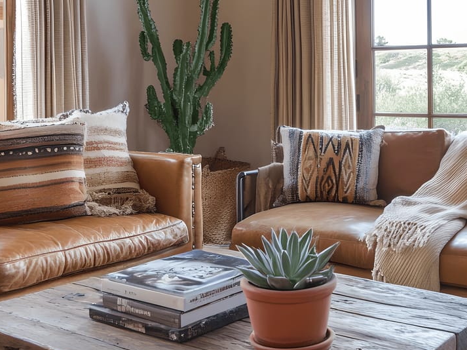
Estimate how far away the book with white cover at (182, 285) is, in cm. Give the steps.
Edge pixels: (104, 292), (241, 258)
Real size ~ 32.8 cm
Size in the image = sqrt((241 - 104)**2 + (292 - 258)**2) = 141 px
Focal length ~ 700 px
Depth = focal length * real size / size in the image = 700 * 32.8 / 141 = 162.8 cm
